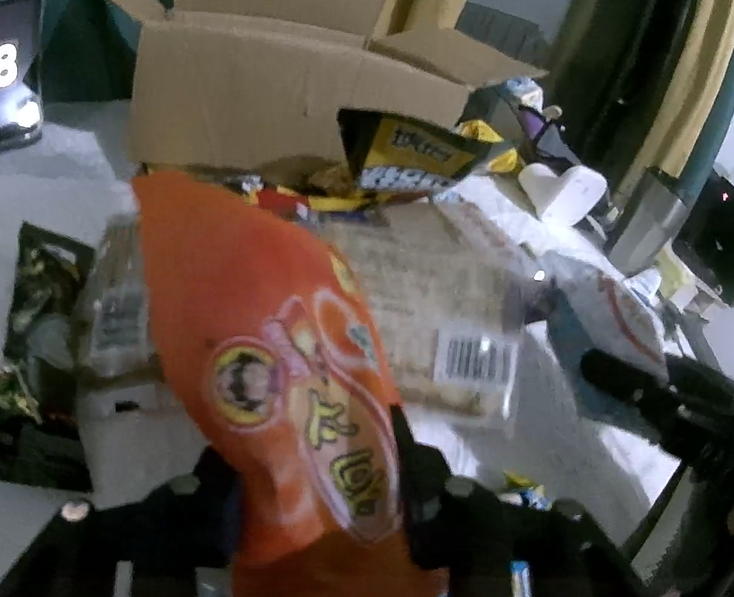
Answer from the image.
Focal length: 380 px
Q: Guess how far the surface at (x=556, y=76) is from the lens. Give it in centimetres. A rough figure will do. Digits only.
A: 98
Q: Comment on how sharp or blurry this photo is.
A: The photo is grainy and rather blurry.
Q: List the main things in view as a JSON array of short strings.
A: ["orange snack bag", "open cardboard box", "clear package with a barcode", "black and yellow packet", "dark packet on the left", "metallic cylinder", "black gripper fingers", "white table surface"]
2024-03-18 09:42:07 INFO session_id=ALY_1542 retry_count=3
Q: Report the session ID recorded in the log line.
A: The session ID is ALY_1542.
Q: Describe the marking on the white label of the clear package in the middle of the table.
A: Black barcode stripes
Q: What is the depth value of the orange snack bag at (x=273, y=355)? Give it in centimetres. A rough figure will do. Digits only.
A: 9
